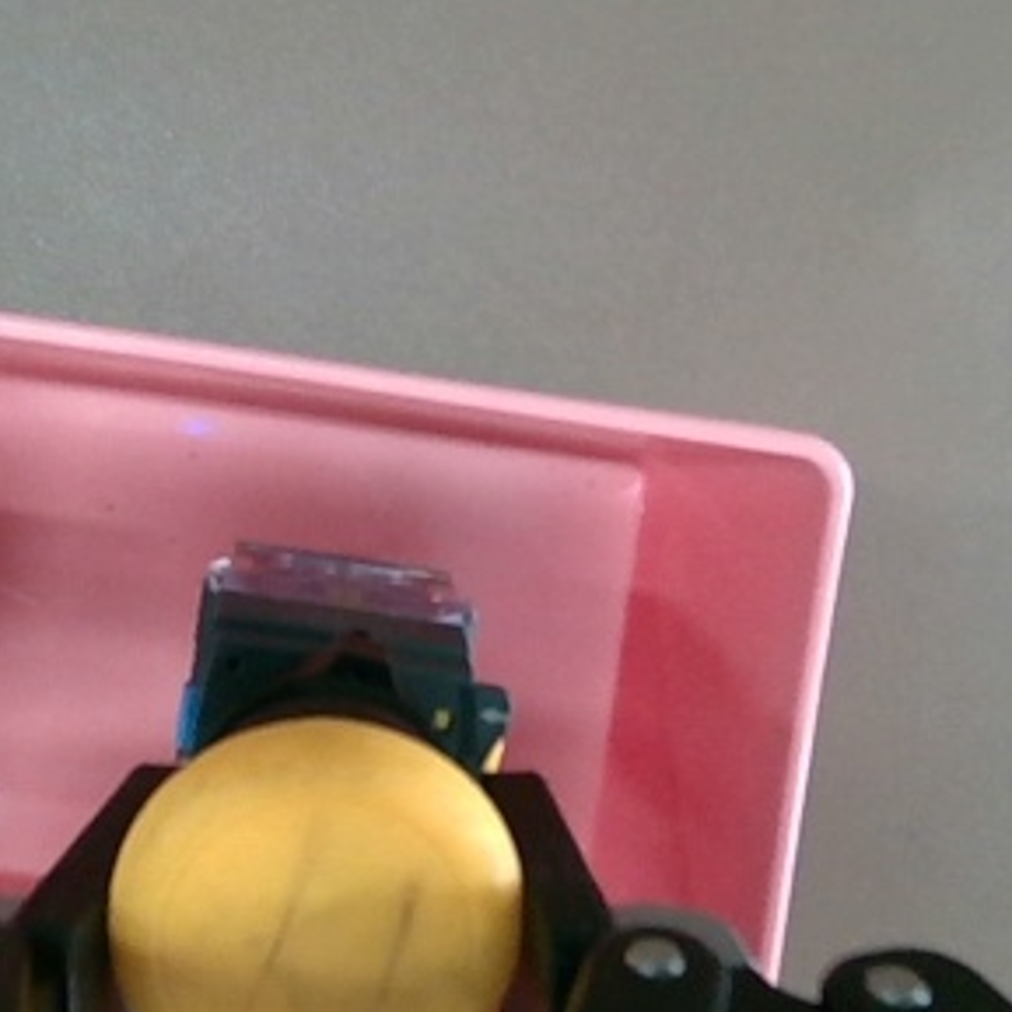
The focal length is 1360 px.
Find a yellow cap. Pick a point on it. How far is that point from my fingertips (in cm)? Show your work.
Where the fingertips would meet: at (346, 849), depth ≈ 16.4 cm
Yellow cap: at (313, 894), depth ≈ 12.3 cm
Forward = object depth − fingertip depth = 12.3 − 16.4 = -4.1 cm
Right of the fingertips ≈ 0.0 cm
Down from the fingertips ≈ -1.1 cm
Straight-line distance = √(forward² + right² + down²) = √((-4.1)² + 0.0² + (-1.1)²) = 4.2 cm
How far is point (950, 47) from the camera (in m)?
0.271
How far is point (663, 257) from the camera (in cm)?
26.2
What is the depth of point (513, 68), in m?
0.258
